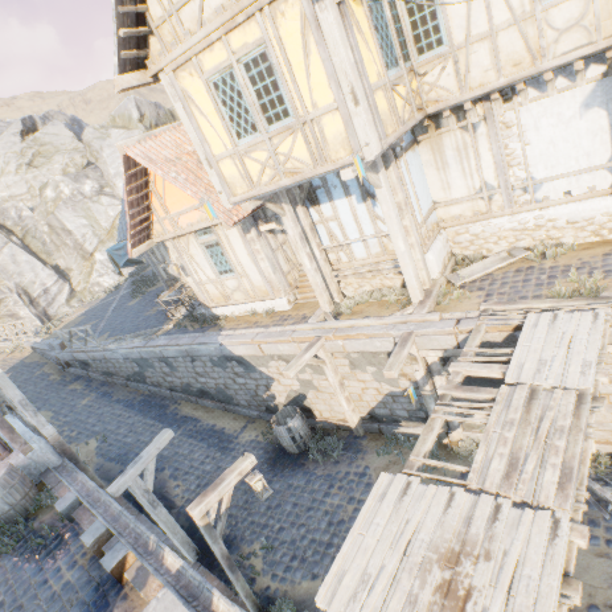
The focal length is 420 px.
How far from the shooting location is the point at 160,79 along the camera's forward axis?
9433 millimetres

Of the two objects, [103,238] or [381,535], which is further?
[103,238]

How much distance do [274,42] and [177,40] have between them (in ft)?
7.00

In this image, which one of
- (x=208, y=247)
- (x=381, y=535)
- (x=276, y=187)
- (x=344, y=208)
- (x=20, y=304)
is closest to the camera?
(x=381, y=535)

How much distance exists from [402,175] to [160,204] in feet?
26.1

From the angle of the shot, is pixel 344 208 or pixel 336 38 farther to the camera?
pixel 344 208

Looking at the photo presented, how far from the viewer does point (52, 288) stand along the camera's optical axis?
40744 mm

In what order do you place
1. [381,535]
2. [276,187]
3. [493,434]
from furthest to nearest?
1. [276,187]
2. [493,434]
3. [381,535]

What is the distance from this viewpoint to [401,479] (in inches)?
236

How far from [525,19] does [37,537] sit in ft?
46.3

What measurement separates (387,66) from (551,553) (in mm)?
8423

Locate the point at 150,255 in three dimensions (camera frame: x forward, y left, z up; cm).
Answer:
(2001, 732, 233)

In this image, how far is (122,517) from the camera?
807 cm

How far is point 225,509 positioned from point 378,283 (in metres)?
6.98

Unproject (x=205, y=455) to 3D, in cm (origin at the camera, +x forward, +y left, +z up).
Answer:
(1389, 333, -497)

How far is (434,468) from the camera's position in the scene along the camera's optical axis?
10.2 metres

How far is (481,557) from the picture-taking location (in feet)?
15.2

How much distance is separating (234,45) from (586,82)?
7040mm

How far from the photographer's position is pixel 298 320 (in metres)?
12.8

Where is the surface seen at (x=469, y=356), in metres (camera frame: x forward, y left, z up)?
(7.92, -3.09, -0.96)

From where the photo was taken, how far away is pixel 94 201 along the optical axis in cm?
3982

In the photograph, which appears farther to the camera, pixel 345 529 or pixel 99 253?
pixel 99 253

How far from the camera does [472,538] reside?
4859mm
